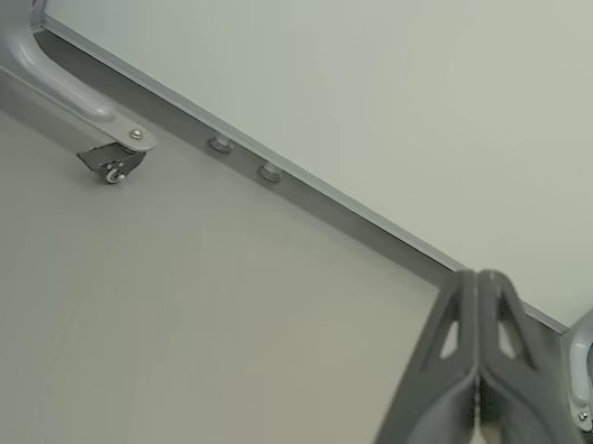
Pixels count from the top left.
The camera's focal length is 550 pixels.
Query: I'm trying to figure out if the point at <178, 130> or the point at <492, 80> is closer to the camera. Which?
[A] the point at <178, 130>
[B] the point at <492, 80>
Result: B
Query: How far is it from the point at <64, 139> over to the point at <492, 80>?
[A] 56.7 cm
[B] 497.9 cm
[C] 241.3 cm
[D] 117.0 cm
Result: A
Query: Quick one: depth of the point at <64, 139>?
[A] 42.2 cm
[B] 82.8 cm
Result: B
